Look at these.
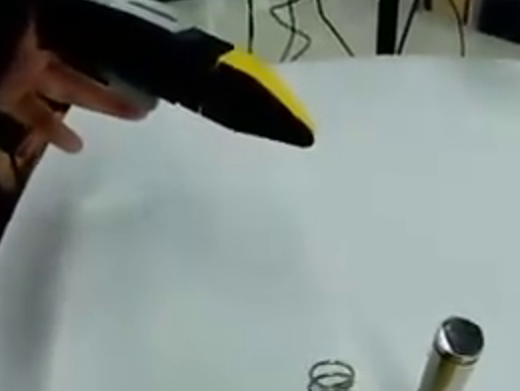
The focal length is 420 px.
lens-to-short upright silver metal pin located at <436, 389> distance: 88 mm
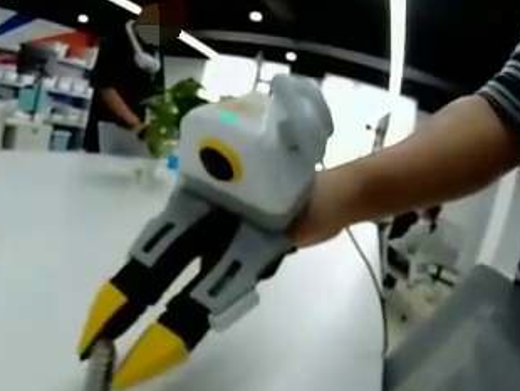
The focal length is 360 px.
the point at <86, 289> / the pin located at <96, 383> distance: 178 mm
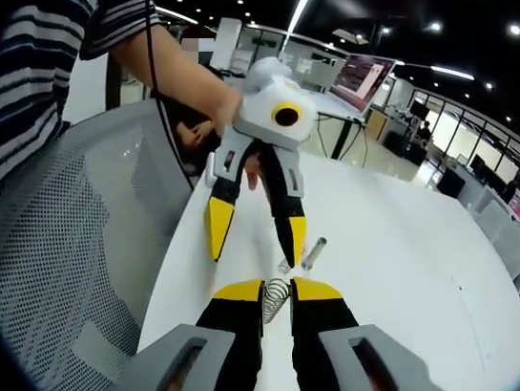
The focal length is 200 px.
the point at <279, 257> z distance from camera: 276 mm
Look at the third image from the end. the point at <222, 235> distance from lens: 214 mm
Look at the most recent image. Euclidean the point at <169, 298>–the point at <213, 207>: 129 mm
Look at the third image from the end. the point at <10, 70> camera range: 176 mm
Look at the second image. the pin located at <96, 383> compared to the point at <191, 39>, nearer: the pin located at <96, 383>
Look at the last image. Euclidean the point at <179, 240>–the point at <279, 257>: 143 mm
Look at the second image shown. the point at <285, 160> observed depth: 184 mm
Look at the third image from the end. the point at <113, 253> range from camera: 213 mm
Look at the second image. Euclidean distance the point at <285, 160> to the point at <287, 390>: 204 mm
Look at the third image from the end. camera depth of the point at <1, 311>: 186 mm
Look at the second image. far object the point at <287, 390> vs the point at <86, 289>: the point at <86, 289>
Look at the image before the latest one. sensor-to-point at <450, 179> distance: 285 mm
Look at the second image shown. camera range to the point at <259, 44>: 5251 mm
